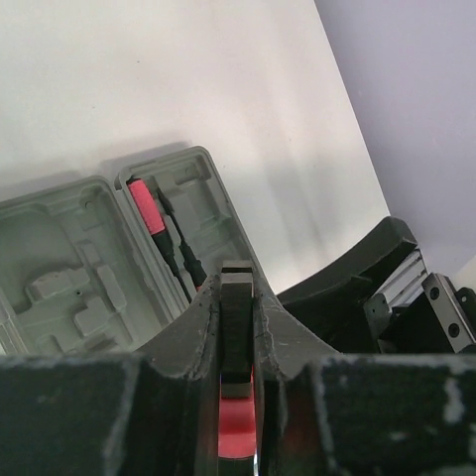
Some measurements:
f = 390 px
Along the line the hand is pointing, how far ahead of the fingertips does the case @ 66,255 lie?
(a) 0.061 metres
(b) 0.116 metres
Answer: b
In the left-right direction, how far is the case @ 66,255 from the fingers?
(a) left: 0.145 metres
(b) right: 0.145 metres
Answer: a
